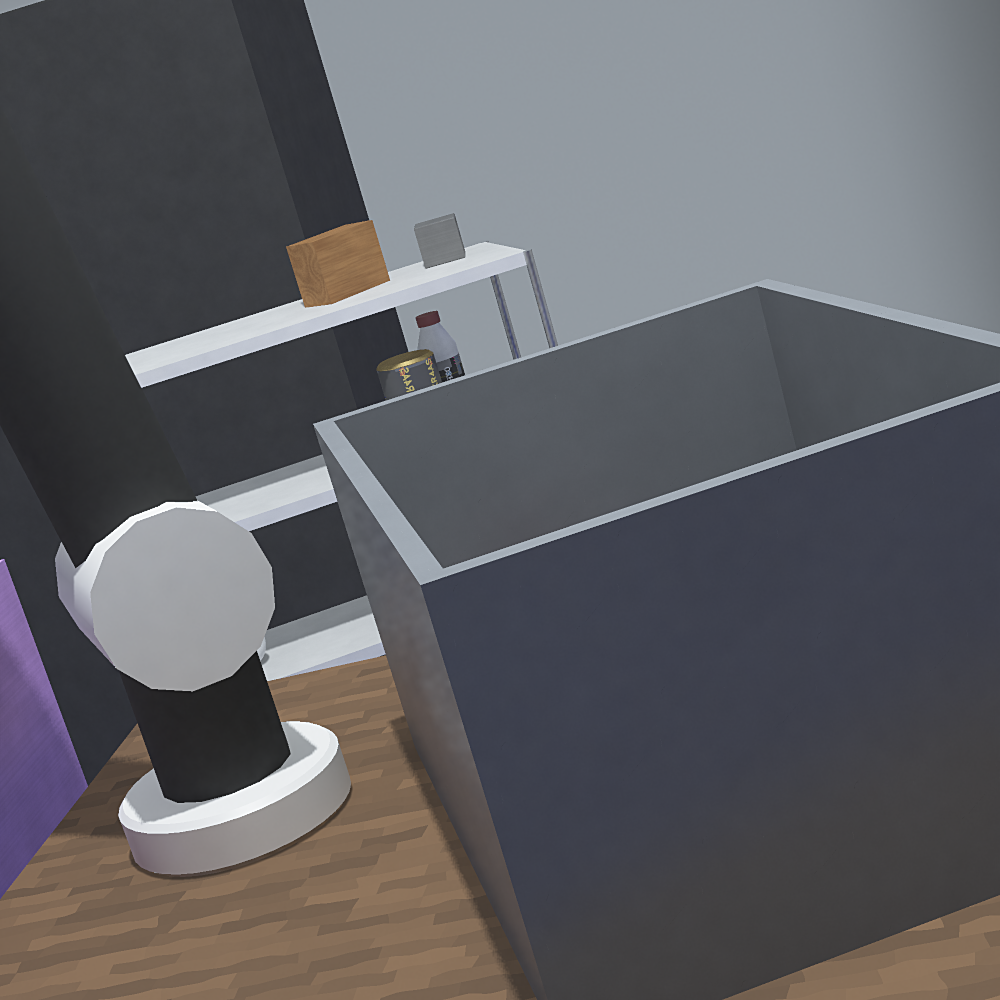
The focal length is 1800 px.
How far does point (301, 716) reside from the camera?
4.155 feet

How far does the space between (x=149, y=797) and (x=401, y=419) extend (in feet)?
0.91

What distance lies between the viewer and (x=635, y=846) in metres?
0.76

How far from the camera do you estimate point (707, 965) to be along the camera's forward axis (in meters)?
0.77

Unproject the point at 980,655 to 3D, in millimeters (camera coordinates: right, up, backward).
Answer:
(205, -66, -771)

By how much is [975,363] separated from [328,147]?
2489mm

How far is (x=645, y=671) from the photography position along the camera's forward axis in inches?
29.15

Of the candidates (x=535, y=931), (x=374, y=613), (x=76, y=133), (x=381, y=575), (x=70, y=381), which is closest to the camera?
(x=535, y=931)

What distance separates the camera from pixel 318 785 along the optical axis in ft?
3.51

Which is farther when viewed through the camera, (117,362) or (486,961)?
(117,362)

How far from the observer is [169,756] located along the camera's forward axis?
3.499 feet

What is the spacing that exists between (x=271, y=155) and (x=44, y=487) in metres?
1.96

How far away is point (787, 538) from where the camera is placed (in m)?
0.74

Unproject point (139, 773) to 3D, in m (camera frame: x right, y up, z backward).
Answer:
(-0.249, -0.189, -1.247)

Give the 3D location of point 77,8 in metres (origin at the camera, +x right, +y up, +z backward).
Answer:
(-0.672, 0.782, -2.870)

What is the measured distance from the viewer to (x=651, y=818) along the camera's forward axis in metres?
0.75

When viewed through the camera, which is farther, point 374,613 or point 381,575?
point 374,613

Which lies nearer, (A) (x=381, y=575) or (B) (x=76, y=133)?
(A) (x=381, y=575)

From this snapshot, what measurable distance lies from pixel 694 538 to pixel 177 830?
0.45m

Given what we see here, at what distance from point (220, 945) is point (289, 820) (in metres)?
0.11

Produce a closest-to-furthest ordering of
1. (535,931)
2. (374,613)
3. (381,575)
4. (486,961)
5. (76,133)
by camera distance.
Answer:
(535,931) → (486,961) → (381,575) → (374,613) → (76,133)

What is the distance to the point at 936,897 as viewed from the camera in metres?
0.79

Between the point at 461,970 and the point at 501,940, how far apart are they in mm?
28
